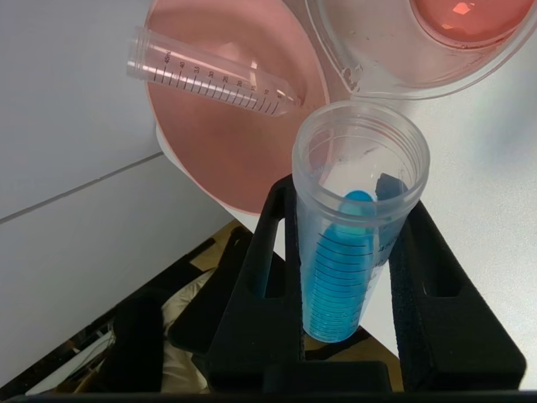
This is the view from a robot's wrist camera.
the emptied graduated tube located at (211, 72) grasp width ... 27 mm
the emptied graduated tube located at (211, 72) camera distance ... 226 mm
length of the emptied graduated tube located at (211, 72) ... 113 mm
